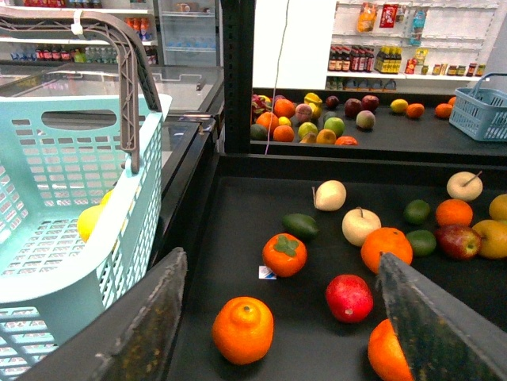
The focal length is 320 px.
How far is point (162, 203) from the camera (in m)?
0.568
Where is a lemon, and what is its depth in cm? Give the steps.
Pixel: (89, 217)
Edges: (79, 235), (94, 205)
Span in pixels = √((94 − 79)² + (235 − 205)²) = 34 px
True span ≈ 4.4 cm
Distance from the camera = focal length × true span / span in pixels = 320 × 4.4 / 34 = 41.4 cm
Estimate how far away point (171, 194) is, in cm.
59.8
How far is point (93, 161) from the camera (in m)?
0.491
